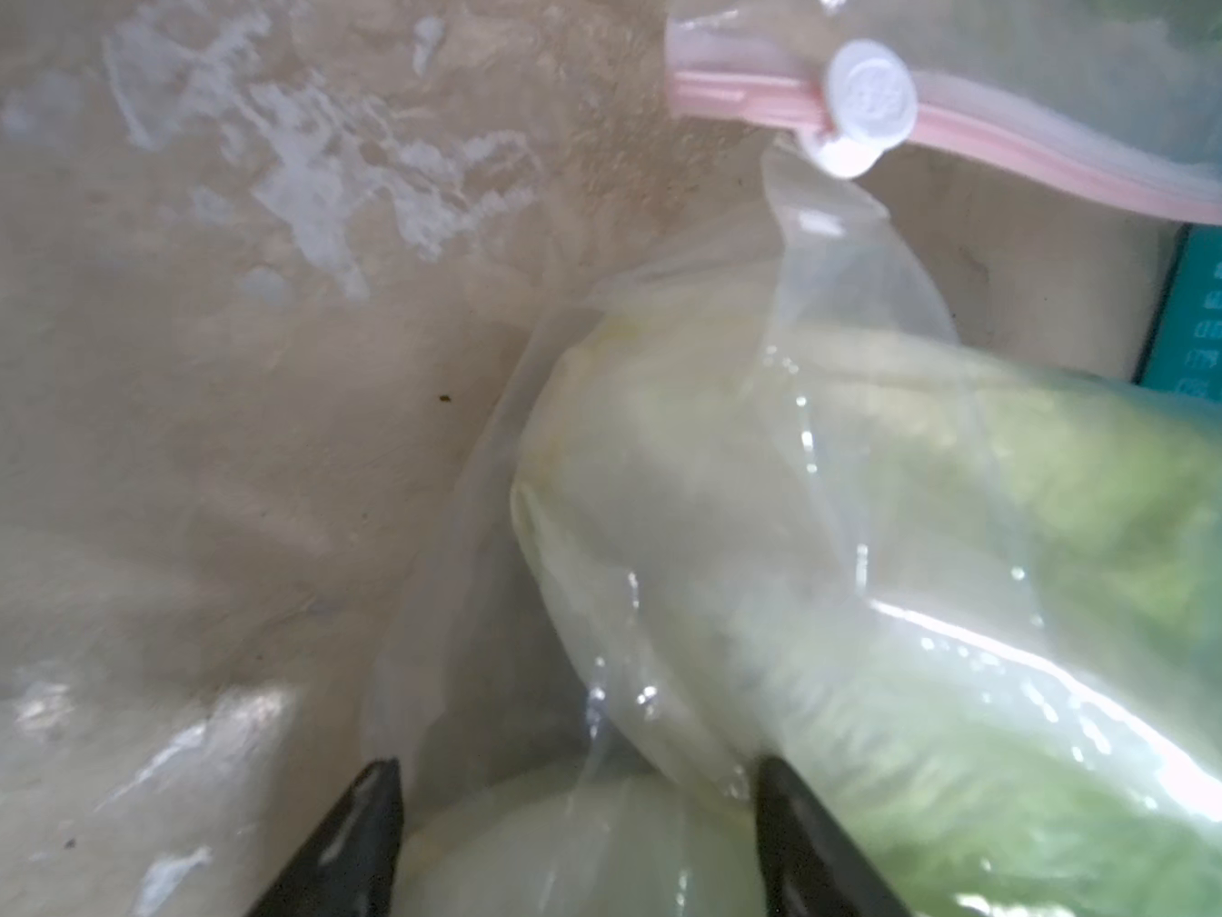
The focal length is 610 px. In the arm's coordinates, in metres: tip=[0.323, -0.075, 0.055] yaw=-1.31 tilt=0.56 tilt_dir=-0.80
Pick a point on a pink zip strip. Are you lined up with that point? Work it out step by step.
Pink zip strip: at (1058, 148)
Going straight down, the gripper lands at: (495, 667)
Offset right in the picture: about 0.084 m
Offset up in the picture: about 0.093 m
Picture right, in the arm's axes = (cos(yaw), sin(yaw)) = (cos(-1.31), sin(-1.31)) = (0.258, -0.966)
Picture up, in the arm's axes = (-sin(yaw), cos(yaw)) = (0.966, 0.258)
Move = offset right * picture right + offset up * picture up = 0.084 * (0.258, -0.966) + 0.093 * (0.966, 0.258) = (0.112, -0.057) m
Goal = tip + move = (0.323, -0.075) + (0.112, -0.057) = (0.435, -0.132) m
Distance to move = sqrt(0.112^2 + (-0.057)^2) = 0.126 m
Lined up (within 0.02 m)? 0.126 >= 0.02, so no
